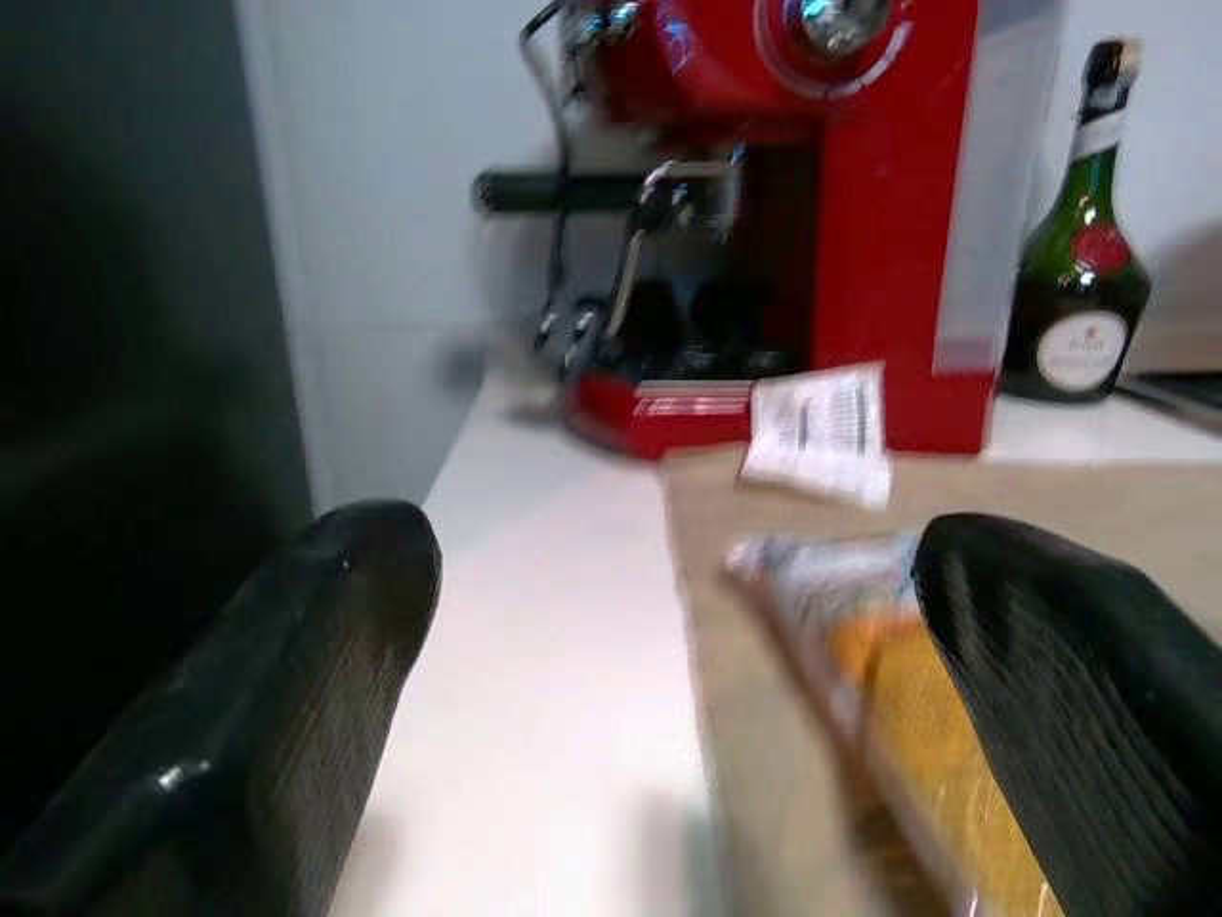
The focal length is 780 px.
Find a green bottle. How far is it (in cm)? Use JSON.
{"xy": [1083, 285], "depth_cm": 51.0}
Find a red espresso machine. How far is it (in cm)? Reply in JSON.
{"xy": [804, 123], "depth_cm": 37.7}
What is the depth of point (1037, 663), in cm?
7.5
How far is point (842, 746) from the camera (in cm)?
20.0
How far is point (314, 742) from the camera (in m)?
0.06
